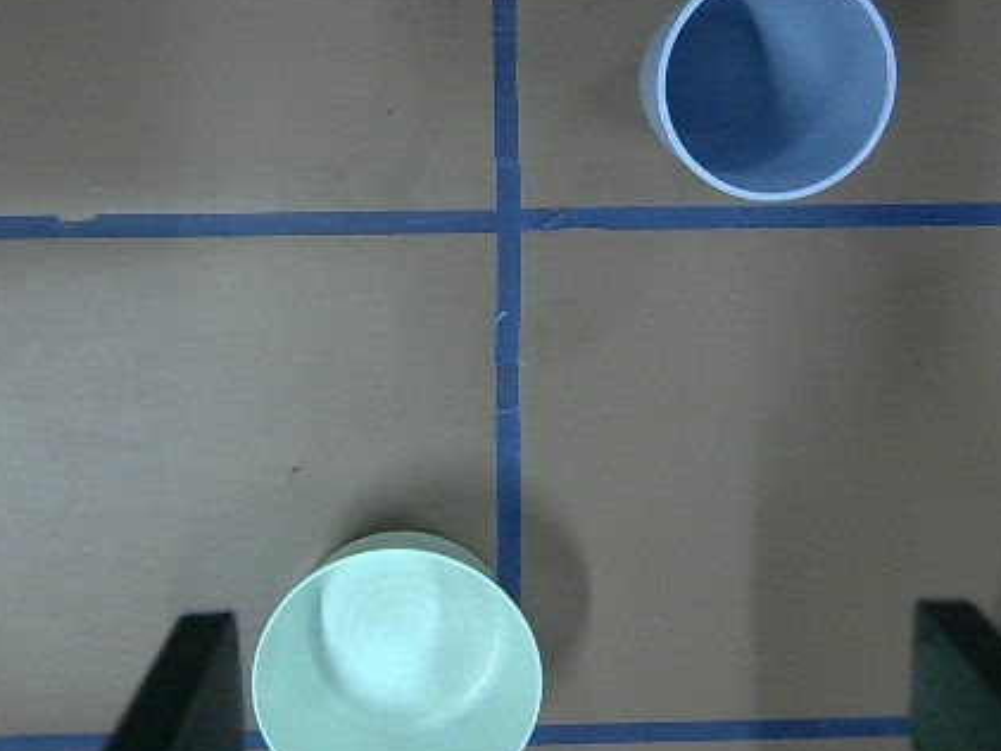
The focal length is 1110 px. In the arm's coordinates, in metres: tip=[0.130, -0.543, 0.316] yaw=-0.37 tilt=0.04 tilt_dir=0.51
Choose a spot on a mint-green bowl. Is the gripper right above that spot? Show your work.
Mint-green bowl: pixel (395, 683)
Where the gripper would land: (501, 307)
Error right in the image: about -0.051 m
Error up in the image: about -0.171 m
Image right, in the arm's axes = (cos(yaw), sin(yaw)) = (cos(-0.37), sin(-0.37)) = (0.932, -0.362)
Image up, in the arm's axes = (-sin(yaw), cos(yaw)) = (0.362, 0.932)
Move = error right * image right + error up * image up = -0.051 * (0.932, -0.362) + (-0.171) * (0.362, 0.932) = (-0.109, -0.141) m
New position = tip + move = (0.130, -0.543) + (-0.109, -0.141) = (0.021, -0.684) m
Distance to move = sqrt((-0.109)^2 + (-0.141)^2) = 0.178 m
Lined up (within 0.02 m)? 0.178 >= 0.02, so no
